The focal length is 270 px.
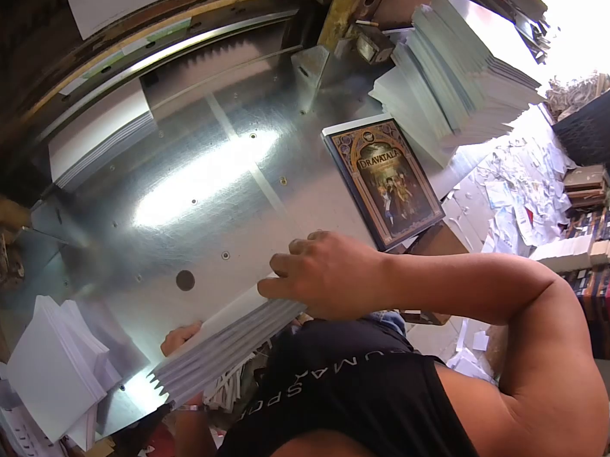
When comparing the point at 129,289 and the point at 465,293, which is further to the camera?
the point at 129,289

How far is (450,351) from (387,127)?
4.295ft

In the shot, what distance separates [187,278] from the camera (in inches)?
19.51

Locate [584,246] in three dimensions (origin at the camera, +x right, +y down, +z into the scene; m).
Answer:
(1.649, 0.134, 0.922)

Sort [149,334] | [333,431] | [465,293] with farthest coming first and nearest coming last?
[149,334] > [465,293] > [333,431]

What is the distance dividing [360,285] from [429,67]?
0.561 m

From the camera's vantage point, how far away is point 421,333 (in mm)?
1170

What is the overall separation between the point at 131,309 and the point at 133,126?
1.326 ft

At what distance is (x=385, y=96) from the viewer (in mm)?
616

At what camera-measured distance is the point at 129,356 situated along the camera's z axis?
0.424 metres

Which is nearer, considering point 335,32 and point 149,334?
point 149,334

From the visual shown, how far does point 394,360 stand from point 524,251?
1.921 meters

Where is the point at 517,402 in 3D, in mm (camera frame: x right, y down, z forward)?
(149, 133, 117)

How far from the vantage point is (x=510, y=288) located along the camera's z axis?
211mm

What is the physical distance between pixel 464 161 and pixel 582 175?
2.142 meters

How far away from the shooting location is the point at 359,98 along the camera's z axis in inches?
26.05

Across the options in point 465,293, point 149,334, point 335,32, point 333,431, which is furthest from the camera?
point 335,32

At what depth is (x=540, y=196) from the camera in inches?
62.00

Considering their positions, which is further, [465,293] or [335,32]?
[335,32]

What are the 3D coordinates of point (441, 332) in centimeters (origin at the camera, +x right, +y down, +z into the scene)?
(72.1, 57.7, 123.6)

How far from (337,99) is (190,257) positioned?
1.764ft

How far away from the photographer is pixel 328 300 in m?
0.265

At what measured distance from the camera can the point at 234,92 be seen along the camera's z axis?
0.585 m
